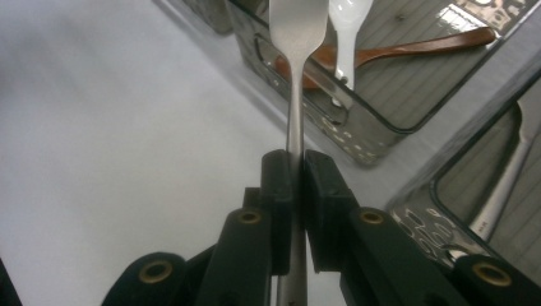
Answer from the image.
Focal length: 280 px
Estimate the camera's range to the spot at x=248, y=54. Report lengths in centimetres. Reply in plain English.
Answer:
Somewhere near 22.4 cm.
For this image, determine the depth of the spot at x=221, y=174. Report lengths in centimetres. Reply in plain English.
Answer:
22.1 cm.
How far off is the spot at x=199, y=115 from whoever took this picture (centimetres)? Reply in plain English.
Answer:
Around 23.9 cm.
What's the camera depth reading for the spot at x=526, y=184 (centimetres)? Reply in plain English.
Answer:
It's roughly 19.5 cm from the lens.
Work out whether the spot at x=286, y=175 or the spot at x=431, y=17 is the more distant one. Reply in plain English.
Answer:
the spot at x=431, y=17
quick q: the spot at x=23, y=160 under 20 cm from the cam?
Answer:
no
